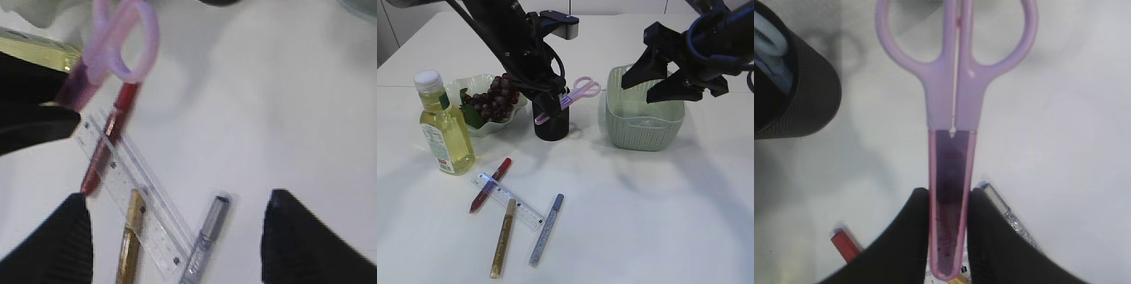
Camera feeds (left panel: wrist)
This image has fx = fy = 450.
(1) how far away is the ruler at (144, 200) from the camera in this shot
Solution: It's about 15.8 inches away.
(2) Would you need to slide right to line up with the ruler at (144, 200)? Answer yes or no.
Solution: no
